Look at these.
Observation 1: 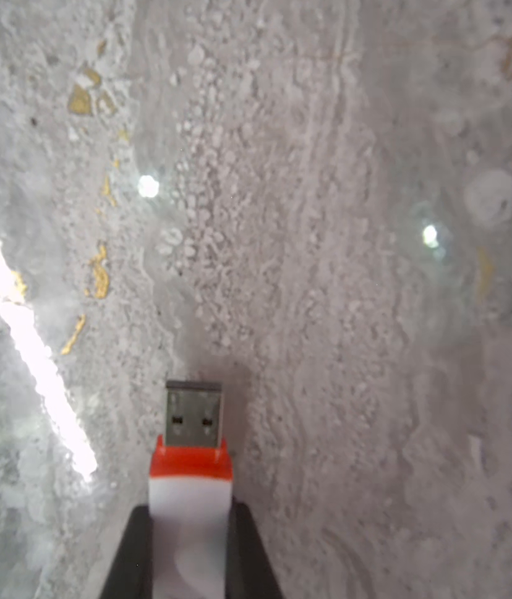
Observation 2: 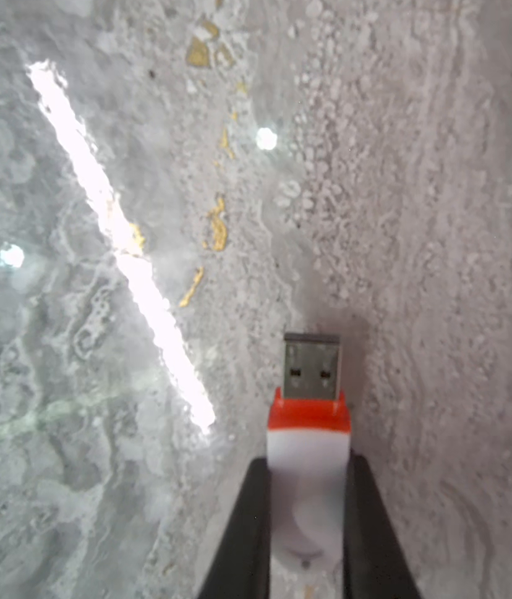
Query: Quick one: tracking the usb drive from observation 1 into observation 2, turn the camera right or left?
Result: right
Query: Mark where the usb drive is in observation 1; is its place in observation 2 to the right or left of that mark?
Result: right
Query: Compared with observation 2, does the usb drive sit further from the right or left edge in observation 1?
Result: right
